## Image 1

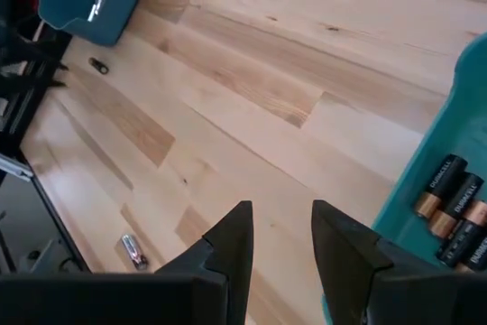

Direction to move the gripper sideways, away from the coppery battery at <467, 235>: left.
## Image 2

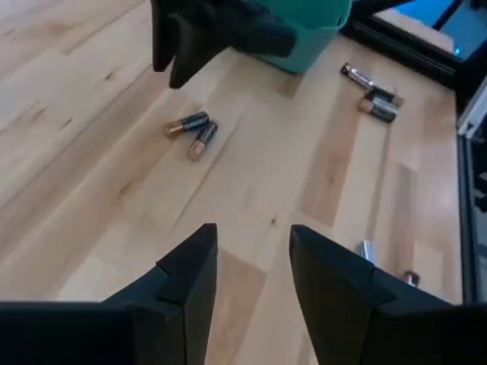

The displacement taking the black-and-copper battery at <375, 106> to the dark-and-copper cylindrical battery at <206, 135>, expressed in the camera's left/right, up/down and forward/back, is 22cm to the left, 5cm down and 10cm back.
